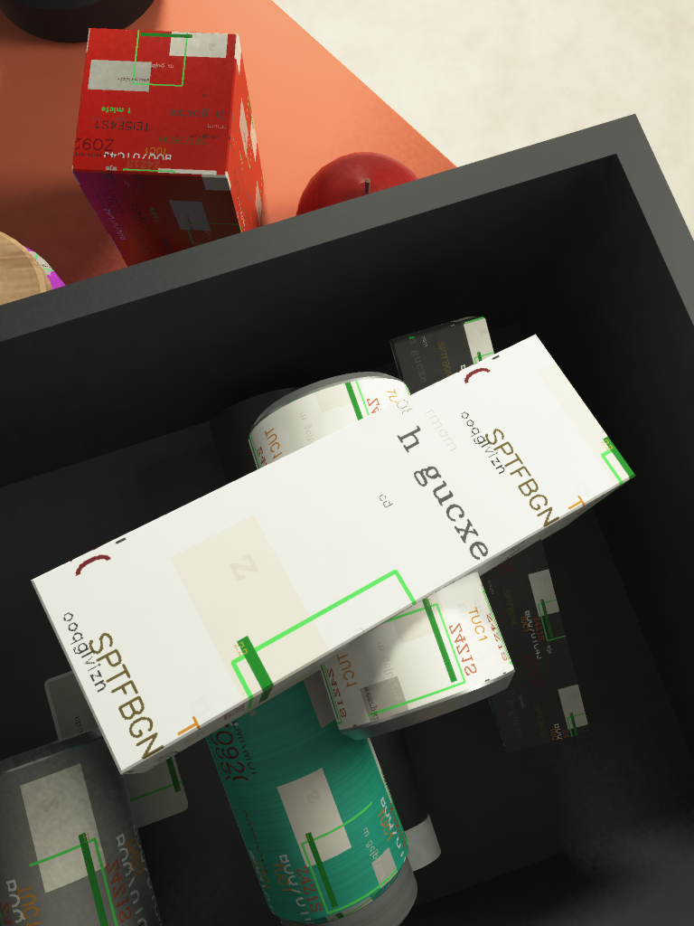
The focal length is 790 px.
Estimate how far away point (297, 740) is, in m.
0.30
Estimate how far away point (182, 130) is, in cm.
34.7
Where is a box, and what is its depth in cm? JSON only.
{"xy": [322, 550], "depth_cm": 25.7}
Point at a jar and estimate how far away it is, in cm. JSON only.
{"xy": [314, 813], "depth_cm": 30.4}
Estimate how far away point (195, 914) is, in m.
0.39
